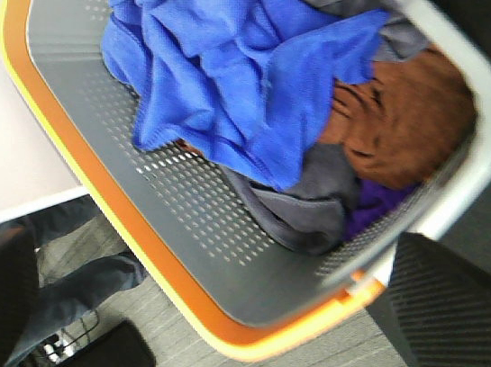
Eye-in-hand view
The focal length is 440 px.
Counting pixel columns from the left edge, does the brown cloth located at (409, 120) come before the middle column?
No.
If the brown cloth located at (409, 120) slid sideways at a constant speed, which way, right or left, would get it out of the photo sooner?
Right.
